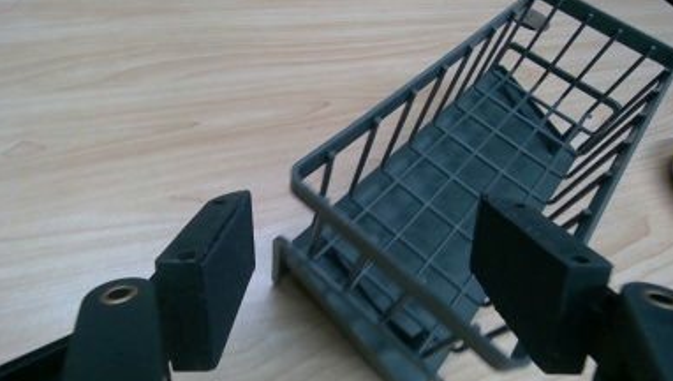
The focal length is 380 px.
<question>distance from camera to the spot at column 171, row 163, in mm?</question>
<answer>241 millimetres</answer>
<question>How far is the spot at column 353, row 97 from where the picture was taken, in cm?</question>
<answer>30.8 centimetres</answer>
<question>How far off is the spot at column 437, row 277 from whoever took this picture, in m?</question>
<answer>0.224 metres</answer>
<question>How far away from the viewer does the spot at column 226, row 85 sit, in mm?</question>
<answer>289 millimetres</answer>
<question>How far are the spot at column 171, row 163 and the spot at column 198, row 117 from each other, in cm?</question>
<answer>4.3 centimetres</answer>
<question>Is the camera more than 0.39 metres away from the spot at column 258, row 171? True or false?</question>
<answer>false</answer>
